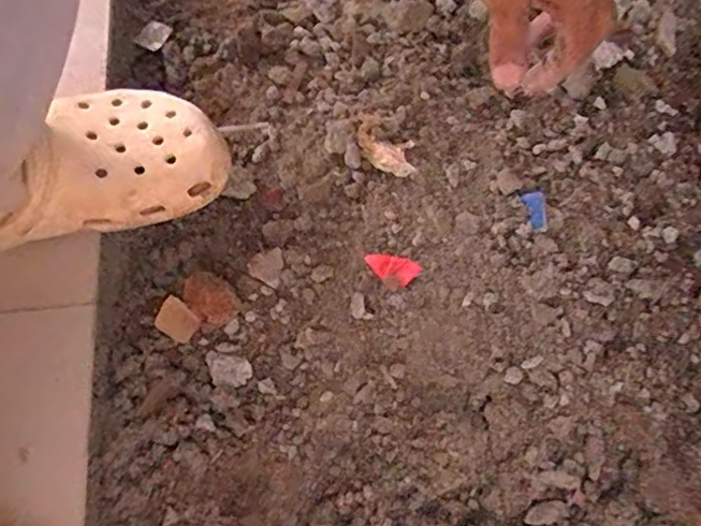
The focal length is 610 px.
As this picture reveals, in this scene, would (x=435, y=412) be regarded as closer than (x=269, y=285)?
Yes

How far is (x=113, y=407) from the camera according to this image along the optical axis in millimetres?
444

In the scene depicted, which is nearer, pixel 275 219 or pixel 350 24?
pixel 275 219

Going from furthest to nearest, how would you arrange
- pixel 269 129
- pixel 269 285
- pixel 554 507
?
pixel 269 129 → pixel 269 285 → pixel 554 507

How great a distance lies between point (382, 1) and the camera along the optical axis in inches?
22.24

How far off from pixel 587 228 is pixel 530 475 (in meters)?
0.200

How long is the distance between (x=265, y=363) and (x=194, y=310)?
0.236 feet

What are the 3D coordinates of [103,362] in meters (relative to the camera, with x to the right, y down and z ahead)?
(-0.179, 0.072, 0.455)

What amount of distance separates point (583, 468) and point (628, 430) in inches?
1.71

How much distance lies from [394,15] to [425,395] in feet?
1.129

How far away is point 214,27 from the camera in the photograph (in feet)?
1.897

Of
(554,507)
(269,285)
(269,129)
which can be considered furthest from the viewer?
(269,129)

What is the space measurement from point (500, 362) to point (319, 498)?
0.163 m

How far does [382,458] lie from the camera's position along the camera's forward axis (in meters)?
0.437

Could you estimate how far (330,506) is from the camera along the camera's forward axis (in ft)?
1.409

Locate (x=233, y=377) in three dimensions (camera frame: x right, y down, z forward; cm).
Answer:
(-8.8, 8.7, 46.6)

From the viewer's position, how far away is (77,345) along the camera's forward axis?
45.2cm

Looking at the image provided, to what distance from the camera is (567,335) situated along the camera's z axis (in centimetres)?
45.2

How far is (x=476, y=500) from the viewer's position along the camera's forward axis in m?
0.420

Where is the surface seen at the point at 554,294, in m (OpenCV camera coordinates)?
(0.158, 0.025, 0.461)

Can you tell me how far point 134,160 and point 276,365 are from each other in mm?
182

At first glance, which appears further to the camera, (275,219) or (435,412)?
(275,219)

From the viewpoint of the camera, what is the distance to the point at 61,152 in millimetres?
432
